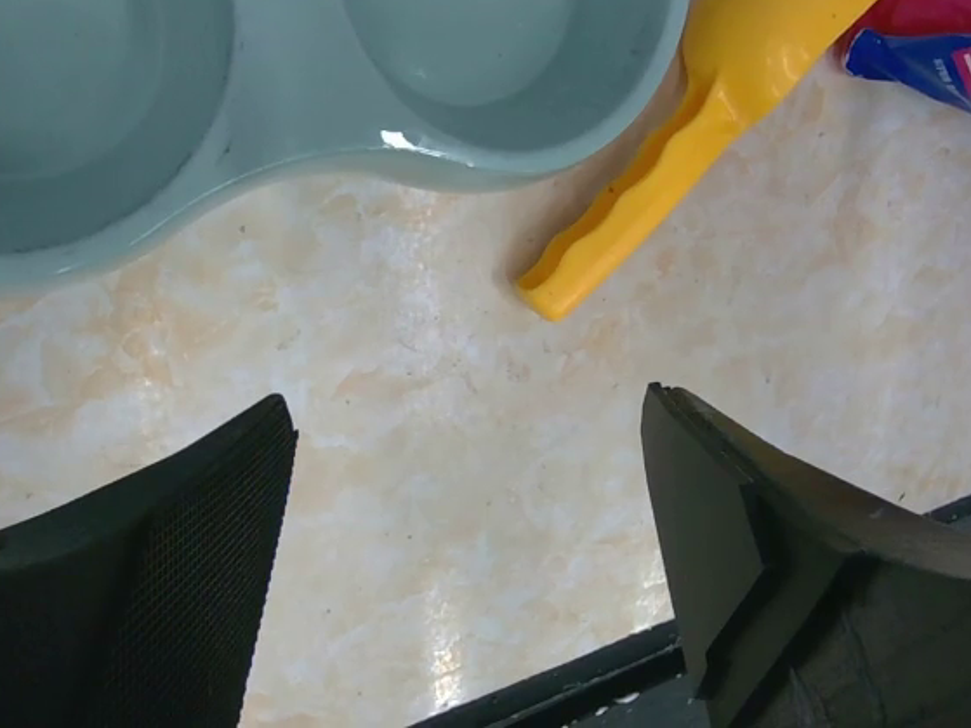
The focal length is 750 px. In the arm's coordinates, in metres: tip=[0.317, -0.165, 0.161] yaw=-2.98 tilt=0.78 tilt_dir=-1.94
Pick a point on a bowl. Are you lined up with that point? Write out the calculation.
Bowl: pixel (32, 66)
Where the gripper would land if lowered straight down: (297, 286)
Error right in the image: about -0.077 m
Error up in the image: about 0.074 m
Image right, in the arm's axes = (cos(yaw), sin(yaw)) = (cos(-2.98), sin(-2.98)) = (-0.987, -0.161)
Image up, in the arm's axes = (-sin(yaw), cos(yaw)) = (0.161, -0.987)
Move = error right * image right + error up * image up = -0.077 * (-0.987, -0.161) + 0.074 * (0.161, -0.987) = (0.088, -0.061) m
New position = tip + move = (0.317, -0.165) + (0.088, -0.061) = (0.405, -0.226) m
Length of the move = sqrt(0.088^2 + (-0.061)^2) = 0.107 m
Lined up (within 0.02 m)? 0.107 >= 0.02, so no
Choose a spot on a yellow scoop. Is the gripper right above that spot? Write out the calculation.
Yellow scoop: pixel (773, 14)
Where the gripper would land if lowered straight down: (297, 286)
Error right in the image: about 0.170 m
Error up in the image: about 0.100 m
Image right, in the arm's axes = (cos(yaw), sin(yaw)) = (cos(-2.98), sin(-2.98)) = (-0.987, -0.161)
Image up, in the arm's axes = (-sin(yaw), cos(yaw)) = (0.161, -0.987)
Move = error right * image right + error up * image up = 0.170 * (-0.987, -0.161) + 0.100 * (0.161, -0.987) = (-0.152, -0.126) m
New position = tip + move = (0.317, -0.165) + (-0.152, -0.126) = (0.165, -0.291) m
Length of the move = sqrt((-0.152)^2 + (-0.126)^2) = 0.197 m
Lined up (within 0.02 m)? 0.197 >= 0.02, so no
